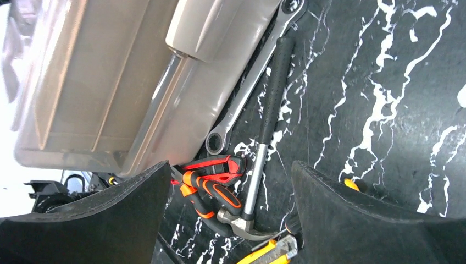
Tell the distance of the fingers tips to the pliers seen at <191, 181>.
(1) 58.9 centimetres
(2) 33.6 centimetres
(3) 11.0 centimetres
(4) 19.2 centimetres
4
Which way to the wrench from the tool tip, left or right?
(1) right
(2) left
2
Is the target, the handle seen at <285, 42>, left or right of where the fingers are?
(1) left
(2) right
2
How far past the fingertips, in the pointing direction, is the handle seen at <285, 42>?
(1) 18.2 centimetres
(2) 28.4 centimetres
1
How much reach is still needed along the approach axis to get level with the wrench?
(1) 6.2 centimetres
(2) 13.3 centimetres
2
